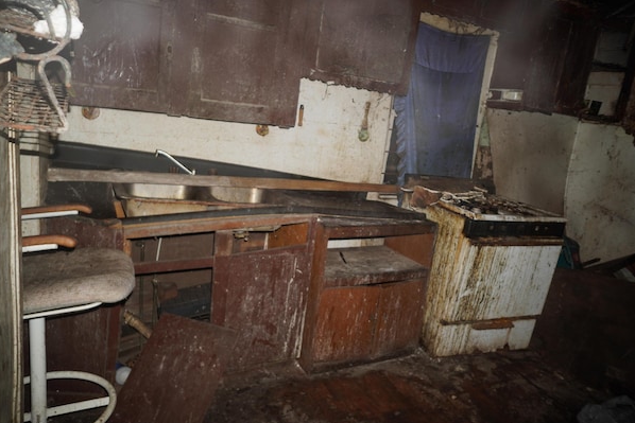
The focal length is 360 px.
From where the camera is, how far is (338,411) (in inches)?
97.3

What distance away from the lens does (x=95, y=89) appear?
251cm

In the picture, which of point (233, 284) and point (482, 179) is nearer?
point (233, 284)

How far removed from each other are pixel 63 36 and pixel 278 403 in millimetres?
2361

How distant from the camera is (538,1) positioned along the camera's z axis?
4.01m

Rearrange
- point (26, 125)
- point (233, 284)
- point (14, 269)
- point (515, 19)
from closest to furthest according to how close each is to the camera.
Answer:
point (26, 125)
point (14, 269)
point (233, 284)
point (515, 19)

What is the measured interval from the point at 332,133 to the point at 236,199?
1.20m

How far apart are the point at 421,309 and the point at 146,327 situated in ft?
7.02

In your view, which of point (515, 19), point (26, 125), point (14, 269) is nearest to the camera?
point (26, 125)

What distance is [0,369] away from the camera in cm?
134

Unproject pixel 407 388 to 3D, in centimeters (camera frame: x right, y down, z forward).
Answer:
(69, 135, 279)

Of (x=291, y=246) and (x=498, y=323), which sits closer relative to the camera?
(x=291, y=246)

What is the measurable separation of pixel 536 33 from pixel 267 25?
322cm

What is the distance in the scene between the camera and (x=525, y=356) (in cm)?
340

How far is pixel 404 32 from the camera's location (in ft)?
10.9

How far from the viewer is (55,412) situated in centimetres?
187

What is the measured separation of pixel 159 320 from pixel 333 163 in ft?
7.02

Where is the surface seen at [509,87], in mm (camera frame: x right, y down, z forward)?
(2215, -1436, 4173)

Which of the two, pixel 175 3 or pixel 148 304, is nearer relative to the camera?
pixel 175 3

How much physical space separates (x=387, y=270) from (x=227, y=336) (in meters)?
1.28

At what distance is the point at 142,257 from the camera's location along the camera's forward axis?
292 cm

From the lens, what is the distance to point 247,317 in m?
2.58

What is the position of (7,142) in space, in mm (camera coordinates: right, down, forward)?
(-1232, -275, 1452)
